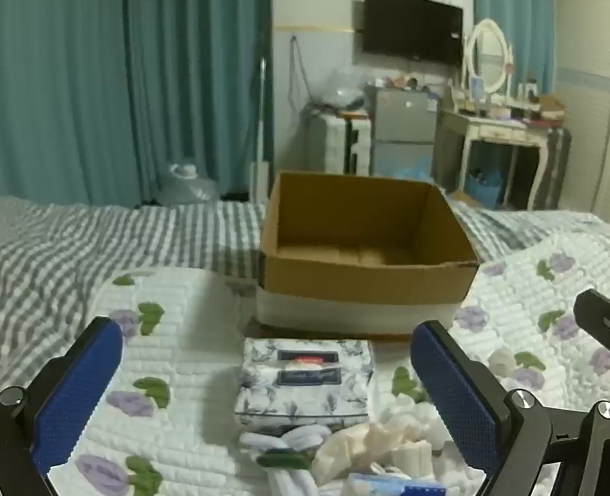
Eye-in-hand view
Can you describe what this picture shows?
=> A gripper with blue pads is held over a bed with an open box, a patterned pack and some small fabric items on it, with furniture and curtains in the background.
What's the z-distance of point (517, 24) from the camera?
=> 1.838 meters
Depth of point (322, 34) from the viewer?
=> 1.845 meters
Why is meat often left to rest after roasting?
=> Resting helps the meat hold on to its juices when it is cut.
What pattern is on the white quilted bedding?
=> Purple flowers with green leaves
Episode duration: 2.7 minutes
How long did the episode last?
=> The episode lasted 2.7 minutes.
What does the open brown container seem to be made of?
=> It seems to be made of cardboard.
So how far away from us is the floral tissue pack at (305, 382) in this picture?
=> 0.267 meters
